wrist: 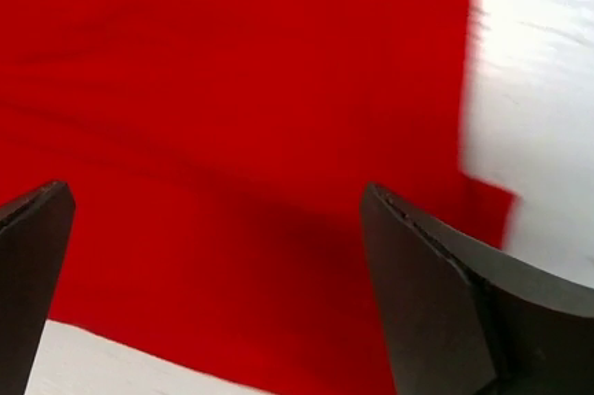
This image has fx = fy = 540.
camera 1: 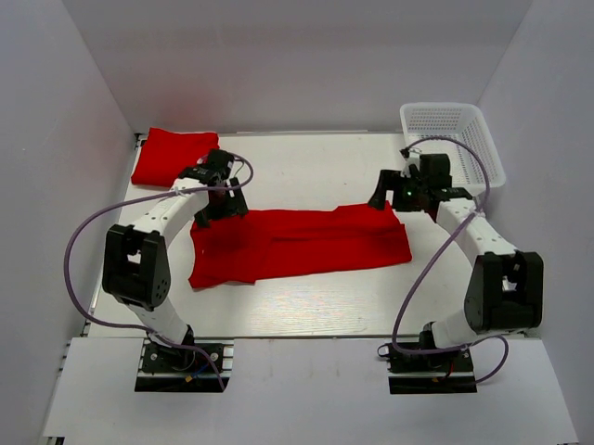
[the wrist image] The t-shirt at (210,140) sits twelve centimetres from the gripper's fingertips.
